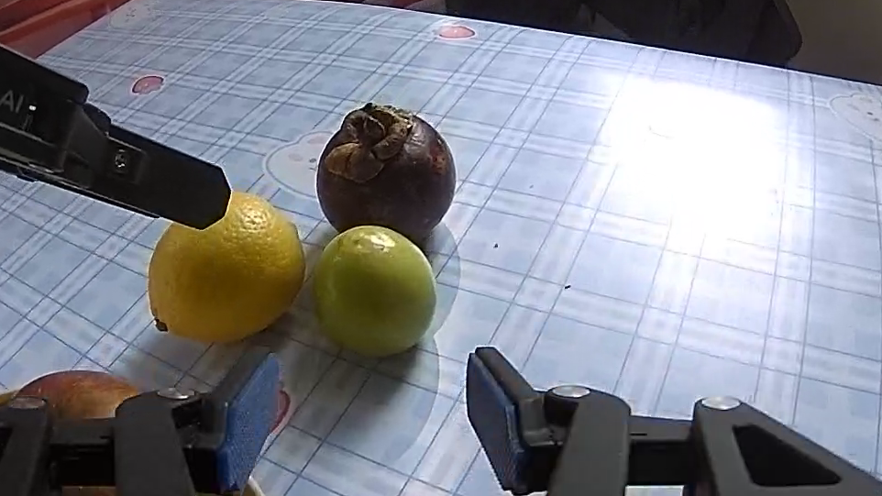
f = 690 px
For moving the red apple to the dark mangosteen, state the direction in the image: up or down.
A: up B: down
Answer: A
When the yellow lemon is moved to the dark mangosteen, does it go right or left in the photo?
A: left B: right
Answer: B
If the robot picked up the dark mangosteen and set it down at the red apple, would the object move farther from the camera or closer to the camera?
A: farther B: closer
Answer: B
Against the dark mangosteen, is the green round fruit located at <375, 291> down or up in the picture?
A: down B: up
Answer: A
